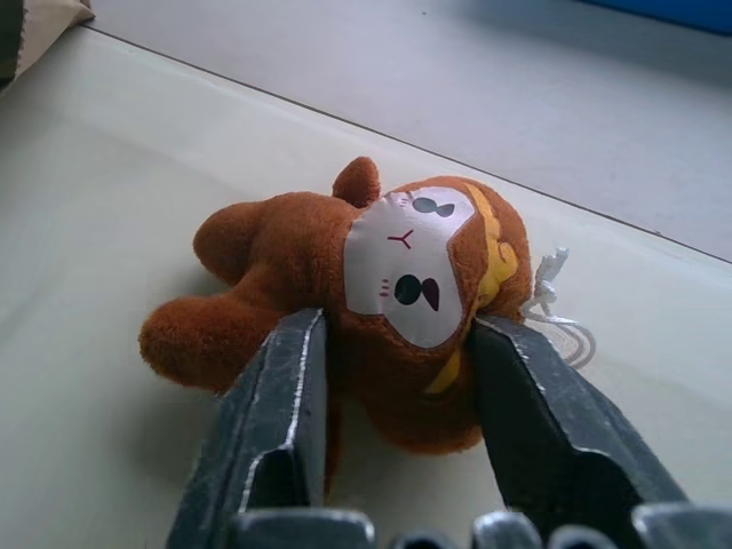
Q1. How far into the scene is the orange-brown plush monkey at pixel (367, 304), counting from the camera?
A1. It's roughly 3.6in from the lens.

Q2. i need the depth for the surface at (239, 62)
A2. Looks like 7.4in.

Q3. Find the depth of the surface at (200, 74).
A3. The surface at (200, 74) sits about 7.3in away.

Q4. Compute the depth of the surface at (512, 225) in camera coordinates.
A4. Maybe 4.0in.

Q5. What distance separates the surface at (269, 426) from the camera?
A5. Roughly 2.4in from the viewpoint.

